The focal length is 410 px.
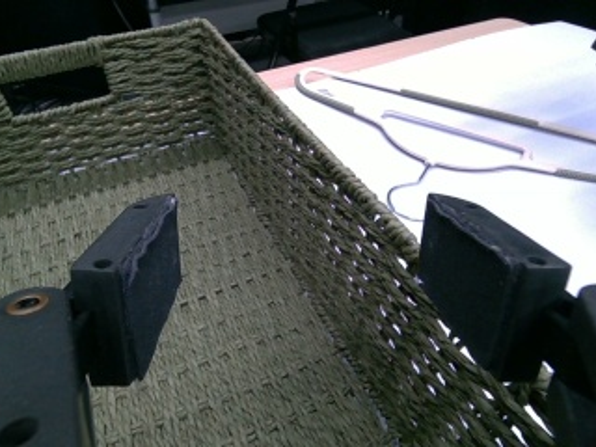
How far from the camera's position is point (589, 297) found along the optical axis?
72 millimetres

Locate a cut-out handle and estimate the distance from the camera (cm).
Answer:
[58,88], 169.2 cm

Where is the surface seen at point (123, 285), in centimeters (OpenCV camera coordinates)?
(-3.2, 1.2, 7.3)

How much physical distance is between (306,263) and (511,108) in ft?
1.144

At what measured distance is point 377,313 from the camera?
0.201 metres

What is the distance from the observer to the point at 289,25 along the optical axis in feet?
3.829

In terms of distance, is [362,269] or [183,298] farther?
[183,298]

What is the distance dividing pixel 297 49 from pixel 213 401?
115.2 cm

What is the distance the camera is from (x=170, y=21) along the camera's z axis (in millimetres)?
1571

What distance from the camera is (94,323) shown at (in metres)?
0.073

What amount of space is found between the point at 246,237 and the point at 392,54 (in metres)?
0.432

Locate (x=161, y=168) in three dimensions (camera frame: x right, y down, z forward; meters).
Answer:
(-0.132, -0.053, 0.381)

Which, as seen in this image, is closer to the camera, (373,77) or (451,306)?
(451,306)

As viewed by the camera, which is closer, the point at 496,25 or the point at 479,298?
the point at 479,298

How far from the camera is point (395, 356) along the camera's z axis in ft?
0.644

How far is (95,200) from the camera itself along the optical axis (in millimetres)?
348

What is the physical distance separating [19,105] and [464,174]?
6.423ft

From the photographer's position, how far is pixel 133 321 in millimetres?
76
